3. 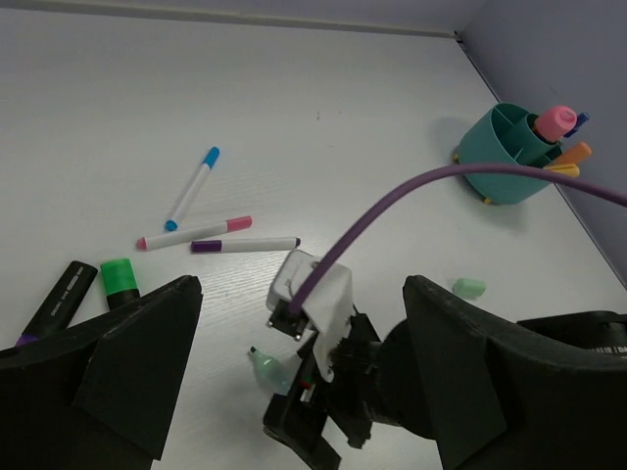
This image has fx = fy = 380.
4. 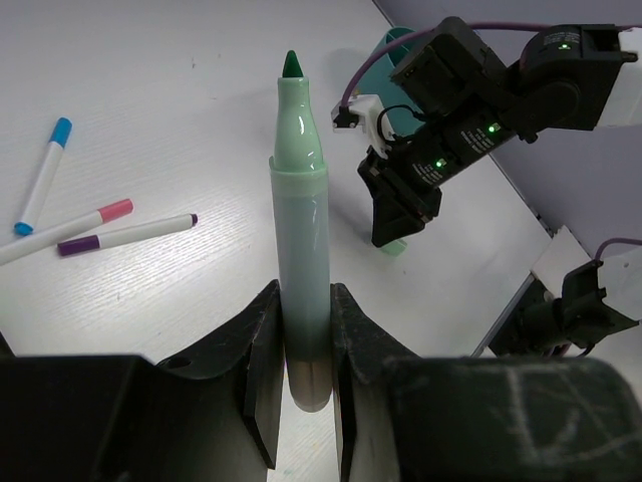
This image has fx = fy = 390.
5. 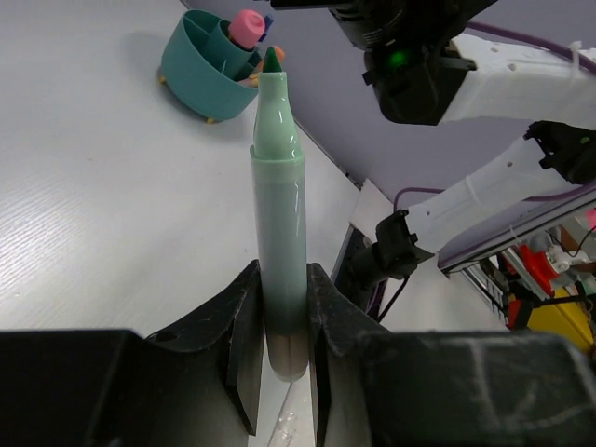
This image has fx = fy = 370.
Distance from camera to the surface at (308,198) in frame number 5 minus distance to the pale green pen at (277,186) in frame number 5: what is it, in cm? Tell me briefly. Looks like 56.7 cm.
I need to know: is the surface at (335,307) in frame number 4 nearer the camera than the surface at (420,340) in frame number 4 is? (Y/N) Y
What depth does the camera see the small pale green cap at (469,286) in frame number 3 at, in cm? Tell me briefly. 50.7 cm, roughly.
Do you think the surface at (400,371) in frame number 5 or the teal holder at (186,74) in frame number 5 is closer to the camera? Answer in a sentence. The surface at (400,371) in frame number 5 is nearer the lens.
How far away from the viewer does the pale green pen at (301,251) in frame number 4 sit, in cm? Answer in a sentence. Its depth is about 10.7 cm.
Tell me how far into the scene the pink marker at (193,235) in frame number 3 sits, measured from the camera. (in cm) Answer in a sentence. That's 40.4 cm.
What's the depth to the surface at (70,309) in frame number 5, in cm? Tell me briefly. Somewhere near 32.4 cm.
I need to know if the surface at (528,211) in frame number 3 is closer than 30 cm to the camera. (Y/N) N
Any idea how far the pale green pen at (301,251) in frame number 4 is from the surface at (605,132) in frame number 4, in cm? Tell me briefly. About 76.5 cm.
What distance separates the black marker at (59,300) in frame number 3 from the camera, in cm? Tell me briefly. Maybe 32.1 cm.
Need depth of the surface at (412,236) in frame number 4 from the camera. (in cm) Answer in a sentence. Its depth is about 55.0 cm.
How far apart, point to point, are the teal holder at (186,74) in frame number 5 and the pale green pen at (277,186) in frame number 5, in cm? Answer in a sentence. My estimate is 48.5 cm.
